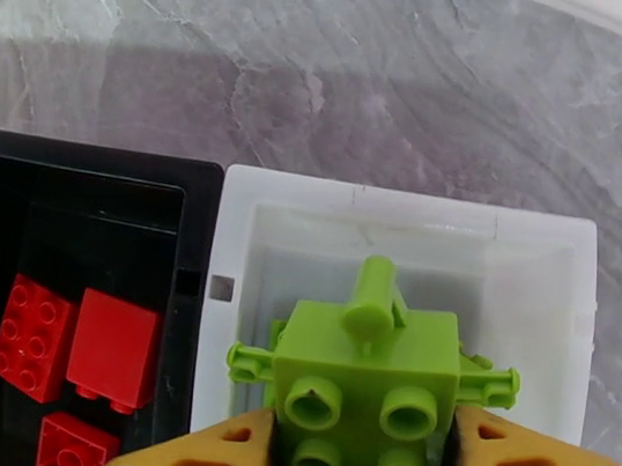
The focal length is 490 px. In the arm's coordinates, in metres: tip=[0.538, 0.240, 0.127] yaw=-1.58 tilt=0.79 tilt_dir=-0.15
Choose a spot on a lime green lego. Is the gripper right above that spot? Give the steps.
Lime green lego: pixel (367, 377)
Going straight down, the gripper lands at: (369, 428)
Offset right in the image ≈ -0.004 m
Offset up in the image ≈ 0.013 m
Image right, in the arm's axes = (cos(yaw), sin(yaw)) = (cos(-1.58), sin(-1.58)) = (-0.009, -1.000)
Image up, in the arm's axes = (-sin(yaw), cos(yaw)) = (1.000, -0.009)
Move = offset right × image right + offset up × image up = -0.004 × (-0.009, -1.000) + 0.013 × (1.000, -0.009) = (0.013, 0.004) m
Target = tip + move = (0.538, 0.240) + (0.013, 0.004) = (0.551, 0.244) m
Length of the move = √(0.013² + 0.004²) = 0.014 m
Lined up (within 0.02 m)? 0.014 < 0.02, so yes
